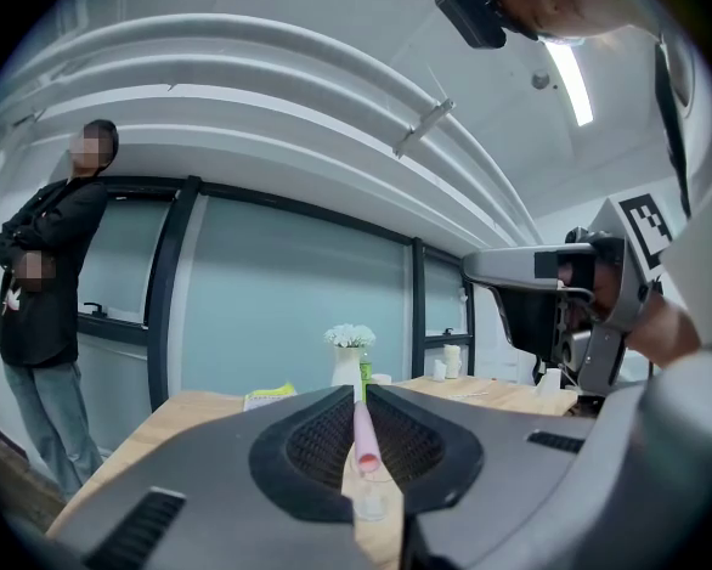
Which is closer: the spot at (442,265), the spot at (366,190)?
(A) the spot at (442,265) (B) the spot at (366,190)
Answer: B
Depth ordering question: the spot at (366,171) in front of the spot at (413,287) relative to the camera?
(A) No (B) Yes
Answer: B
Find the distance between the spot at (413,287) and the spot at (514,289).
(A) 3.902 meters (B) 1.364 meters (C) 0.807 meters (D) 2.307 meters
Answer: B
